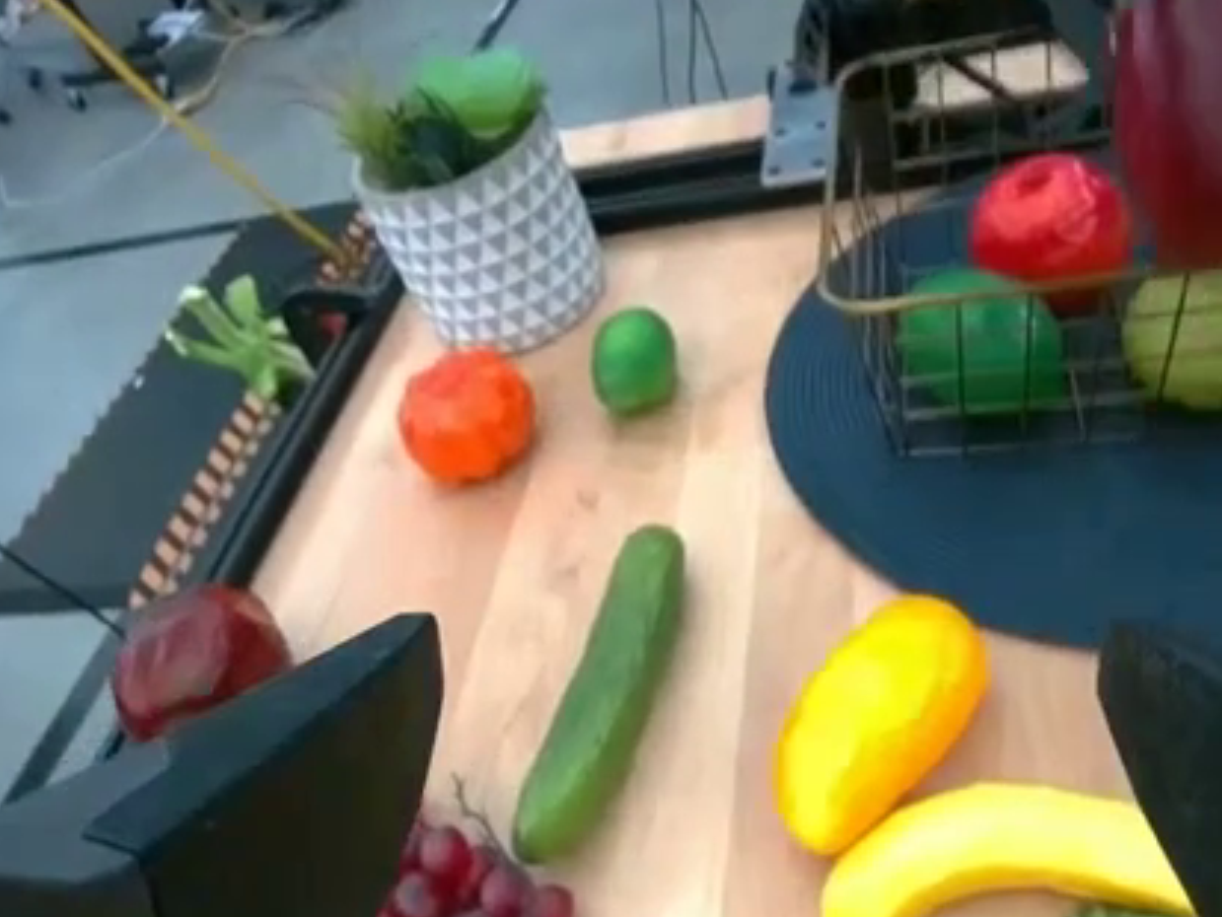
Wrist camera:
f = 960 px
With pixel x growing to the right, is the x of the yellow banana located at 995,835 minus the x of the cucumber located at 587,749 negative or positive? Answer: positive
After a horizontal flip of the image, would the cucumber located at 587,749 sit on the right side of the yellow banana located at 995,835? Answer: yes
